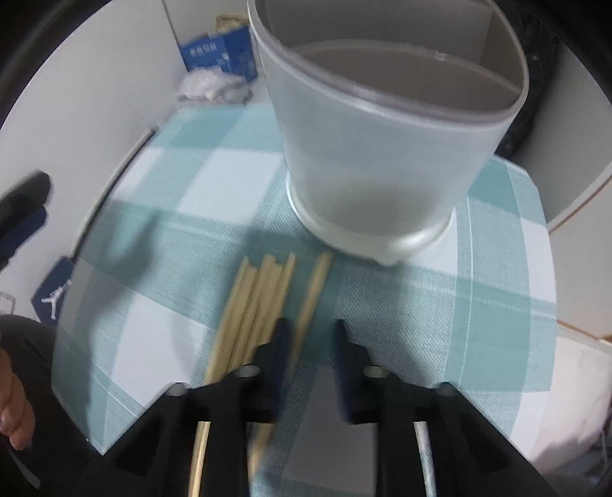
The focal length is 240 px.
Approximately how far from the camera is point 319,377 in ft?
0.36

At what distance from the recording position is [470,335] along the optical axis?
0.367ft

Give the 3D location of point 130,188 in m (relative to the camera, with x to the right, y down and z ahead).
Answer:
(-0.177, -0.075, 0.167)

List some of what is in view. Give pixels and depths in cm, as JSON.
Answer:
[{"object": "lone chopstick", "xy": [312, 294], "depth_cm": 12.6}, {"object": "holder", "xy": [383, 153], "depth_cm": 5.4}, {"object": "desk", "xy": [497, 275], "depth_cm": 12.3}]

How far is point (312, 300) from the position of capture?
12.5cm

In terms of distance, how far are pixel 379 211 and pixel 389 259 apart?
0.04m

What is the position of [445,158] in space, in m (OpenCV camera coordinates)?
(0.033, -0.027, 0.049)

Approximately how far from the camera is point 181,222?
0.15m

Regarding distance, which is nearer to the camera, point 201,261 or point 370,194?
point 370,194

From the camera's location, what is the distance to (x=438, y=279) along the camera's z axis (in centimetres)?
12.5

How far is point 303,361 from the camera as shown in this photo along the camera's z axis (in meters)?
0.11

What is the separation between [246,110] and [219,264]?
0.17m

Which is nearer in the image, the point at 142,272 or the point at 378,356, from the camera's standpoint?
the point at 378,356

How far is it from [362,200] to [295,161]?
3.1cm

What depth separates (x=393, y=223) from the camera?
8.9 cm

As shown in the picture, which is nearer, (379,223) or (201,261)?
(379,223)

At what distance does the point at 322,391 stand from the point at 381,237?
0.264 feet

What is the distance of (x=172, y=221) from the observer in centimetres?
14.9
